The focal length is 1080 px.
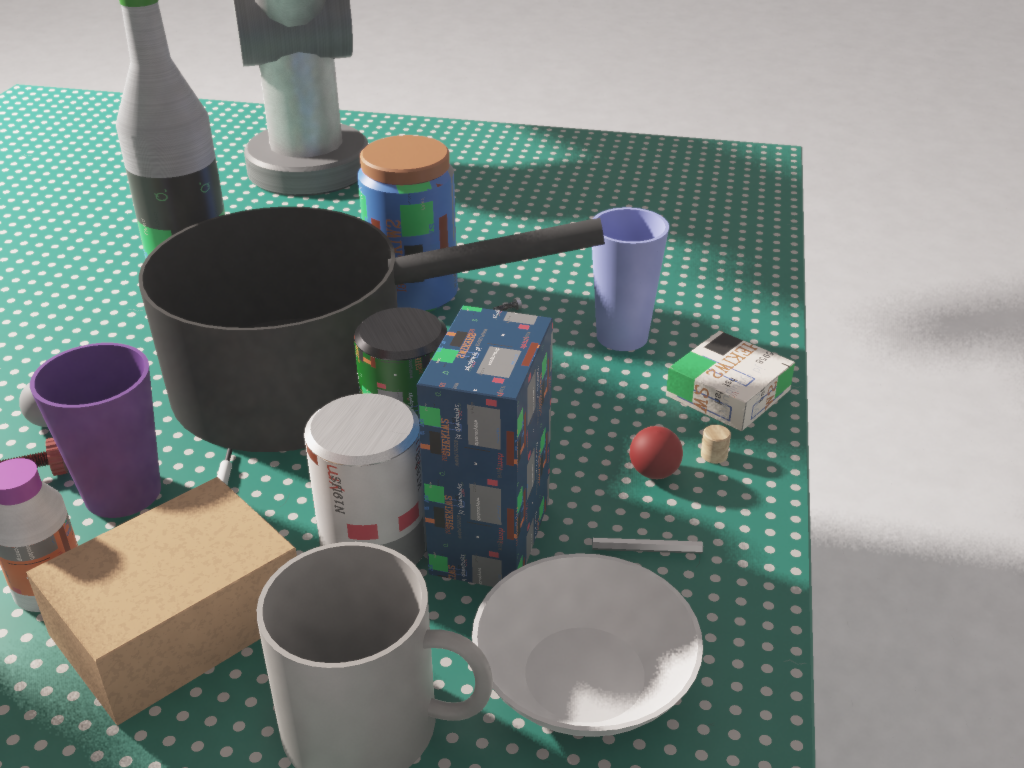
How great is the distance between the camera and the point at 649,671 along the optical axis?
663 millimetres

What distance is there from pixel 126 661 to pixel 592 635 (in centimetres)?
28.1

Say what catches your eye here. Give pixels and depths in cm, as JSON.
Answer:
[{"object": "cylinder", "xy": [715, 444], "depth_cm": 82.4}, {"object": "jar", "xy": [412, 207], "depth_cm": 94.6}]

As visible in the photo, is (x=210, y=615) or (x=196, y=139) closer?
(x=210, y=615)

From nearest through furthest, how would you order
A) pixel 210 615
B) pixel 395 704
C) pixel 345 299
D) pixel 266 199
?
pixel 395 704
pixel 210 615
pixel 345 299
pixel 266 199

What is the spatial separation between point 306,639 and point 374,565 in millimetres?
66

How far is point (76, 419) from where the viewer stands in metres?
0.721

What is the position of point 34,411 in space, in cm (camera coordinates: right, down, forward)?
(-37.4, 2.2, 85.0)

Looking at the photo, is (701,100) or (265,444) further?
(701,100)

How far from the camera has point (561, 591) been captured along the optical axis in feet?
2.294

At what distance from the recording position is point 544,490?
2.538 feet

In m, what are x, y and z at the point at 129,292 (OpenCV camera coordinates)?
(-0.370, -0.088, 1.048)

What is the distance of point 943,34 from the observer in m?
4.214

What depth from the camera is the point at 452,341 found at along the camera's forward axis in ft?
2.242

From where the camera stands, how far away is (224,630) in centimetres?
66.6

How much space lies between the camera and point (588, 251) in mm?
1114

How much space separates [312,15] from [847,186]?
2.302m

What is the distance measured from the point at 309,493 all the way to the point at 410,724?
0.254m
